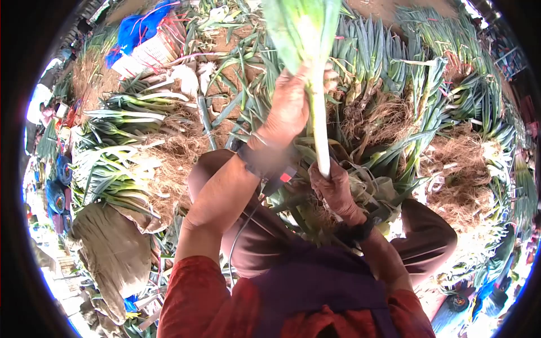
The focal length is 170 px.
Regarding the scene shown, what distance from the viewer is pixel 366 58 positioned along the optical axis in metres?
0.66

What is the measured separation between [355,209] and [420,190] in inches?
31.15

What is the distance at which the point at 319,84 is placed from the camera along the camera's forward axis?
0.842 ft

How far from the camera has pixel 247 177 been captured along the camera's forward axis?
26.0 centimetres

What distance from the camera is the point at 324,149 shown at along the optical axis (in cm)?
31.5

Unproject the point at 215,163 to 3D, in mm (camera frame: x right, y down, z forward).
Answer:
(-139, -14, 323)

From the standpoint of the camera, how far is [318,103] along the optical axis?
0.27m

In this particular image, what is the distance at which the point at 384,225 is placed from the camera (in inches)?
20.73

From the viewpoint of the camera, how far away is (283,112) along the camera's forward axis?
246 millimetres

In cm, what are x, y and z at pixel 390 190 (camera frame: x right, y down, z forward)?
(38.0, 7.6, 54.9)

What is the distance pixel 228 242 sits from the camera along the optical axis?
32.2 centimetres

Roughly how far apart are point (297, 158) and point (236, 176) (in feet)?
1.21

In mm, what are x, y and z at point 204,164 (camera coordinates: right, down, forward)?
(-166, -10, 326)

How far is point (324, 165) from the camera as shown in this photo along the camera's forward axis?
330mm

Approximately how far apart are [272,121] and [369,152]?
519 mm

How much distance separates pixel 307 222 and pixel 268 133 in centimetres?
39.4
